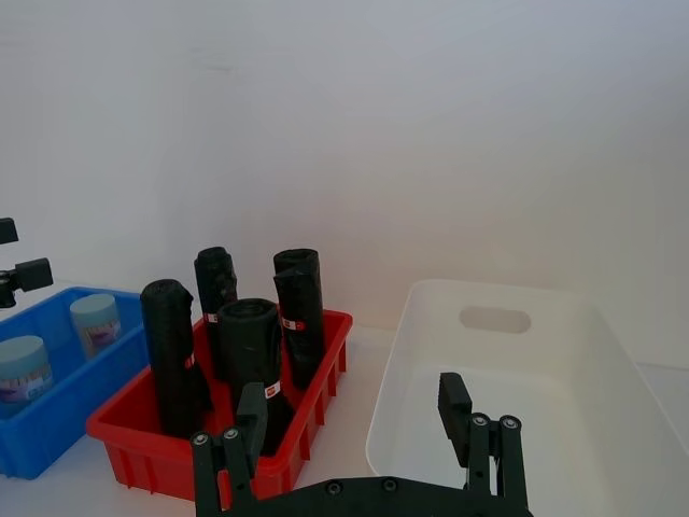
> Less than 300 mm between the lens and pixel 547,172? Write 1 for yes and 0 for no.
0
> Estimate the distance between the camera and pixel 454,424. Use mm.
about 150 mm
> In this picture, how far from the camera is pixel 48,481? Use mm.
about 374 mm
> So how far away from us is pixel 183,154 in this picture? Use mm.
about 606 mm
> Could you check which is nearer to the camera, pixel 530,204 or pixel 57,266?
pixel 530,204
